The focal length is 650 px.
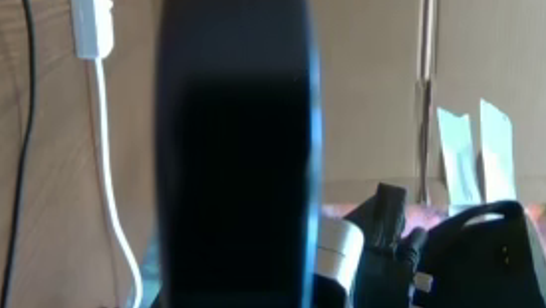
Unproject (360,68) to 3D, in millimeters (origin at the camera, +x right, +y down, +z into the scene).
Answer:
(141, -141, 1053)

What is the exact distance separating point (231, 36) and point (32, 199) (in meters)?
0.507

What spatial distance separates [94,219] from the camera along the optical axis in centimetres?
69.8

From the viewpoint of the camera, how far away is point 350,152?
110.8 cm

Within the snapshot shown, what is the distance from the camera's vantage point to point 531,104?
1083mm

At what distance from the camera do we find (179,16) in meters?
0.056

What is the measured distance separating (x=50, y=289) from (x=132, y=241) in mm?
299

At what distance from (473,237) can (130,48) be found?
64.2cm

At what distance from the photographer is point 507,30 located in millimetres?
1035

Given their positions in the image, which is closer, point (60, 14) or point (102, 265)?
point (60, 14)

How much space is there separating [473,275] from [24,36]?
1.237 ft

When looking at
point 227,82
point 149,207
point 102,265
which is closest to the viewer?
point 227,82

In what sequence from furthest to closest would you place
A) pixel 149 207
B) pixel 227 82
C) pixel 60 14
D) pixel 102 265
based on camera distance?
pixel 149 207
pixel 102 265
pixel 60 14
pixel 227 82

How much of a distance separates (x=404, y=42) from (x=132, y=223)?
1.681 feet

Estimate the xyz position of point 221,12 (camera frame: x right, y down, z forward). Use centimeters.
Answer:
(-0.5, -1.3, 5.7)

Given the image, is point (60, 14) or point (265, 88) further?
point (60, 14)

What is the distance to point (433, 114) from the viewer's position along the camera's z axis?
1086mm

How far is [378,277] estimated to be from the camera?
0.218 meters

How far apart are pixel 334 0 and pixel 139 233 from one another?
0.463m

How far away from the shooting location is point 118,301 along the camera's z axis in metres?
0.799

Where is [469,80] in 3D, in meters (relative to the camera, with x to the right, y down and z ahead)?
(0.319, -0.122, 1.064)

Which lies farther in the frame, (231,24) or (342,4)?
(342,4)

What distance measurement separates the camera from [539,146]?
3.646 feet
